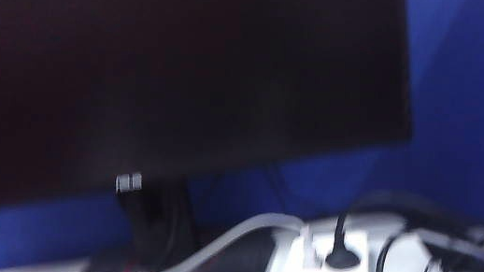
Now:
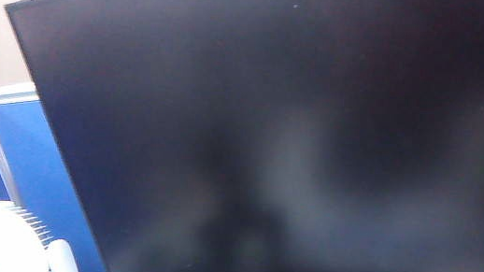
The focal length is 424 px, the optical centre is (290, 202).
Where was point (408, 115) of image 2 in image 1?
out of view
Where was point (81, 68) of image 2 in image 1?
out of view
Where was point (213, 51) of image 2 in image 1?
out of view
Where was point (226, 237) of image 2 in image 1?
[1, 111]
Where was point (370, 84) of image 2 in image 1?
out of view
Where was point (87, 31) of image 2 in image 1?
out of view
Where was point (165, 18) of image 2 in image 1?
out of view
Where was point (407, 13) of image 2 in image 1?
out of view
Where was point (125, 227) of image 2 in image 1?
out of view
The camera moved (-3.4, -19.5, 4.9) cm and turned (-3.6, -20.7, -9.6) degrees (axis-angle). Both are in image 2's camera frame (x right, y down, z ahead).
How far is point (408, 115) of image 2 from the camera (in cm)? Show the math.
Same point in image 1: out of view, so can't triangulate
Depth by eye ≈ 31.7 cm
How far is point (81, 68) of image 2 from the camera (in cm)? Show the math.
Same point in image 1: out of view, so can't triangulate
Depth by eye ≈ 42.0 cm
